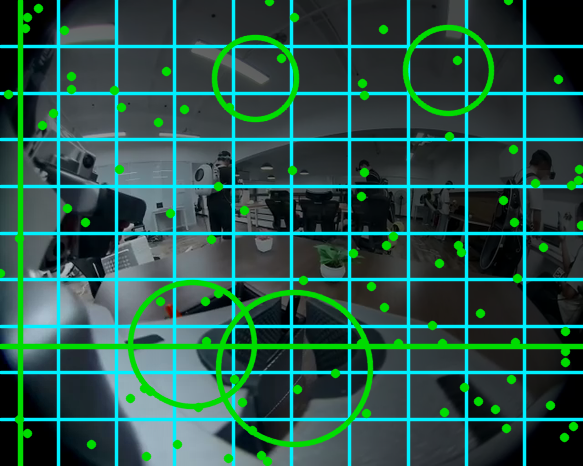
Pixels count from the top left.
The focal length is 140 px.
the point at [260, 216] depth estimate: 4.68 m
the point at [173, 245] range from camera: 2.75 m
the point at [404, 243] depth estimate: 2.58 m
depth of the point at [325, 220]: 1.86 m
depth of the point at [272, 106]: 2.81 m
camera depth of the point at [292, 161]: 4.78 m
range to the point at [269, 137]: 3.17 m
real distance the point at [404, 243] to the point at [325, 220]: 2.20 m
